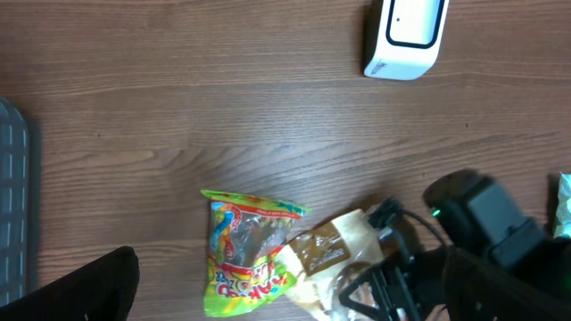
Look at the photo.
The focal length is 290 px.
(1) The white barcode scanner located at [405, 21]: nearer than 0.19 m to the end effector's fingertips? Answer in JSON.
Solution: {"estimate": false}
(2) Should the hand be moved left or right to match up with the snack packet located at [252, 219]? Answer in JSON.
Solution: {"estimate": "left"}
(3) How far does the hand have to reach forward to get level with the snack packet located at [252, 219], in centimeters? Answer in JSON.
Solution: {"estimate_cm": 23.0}
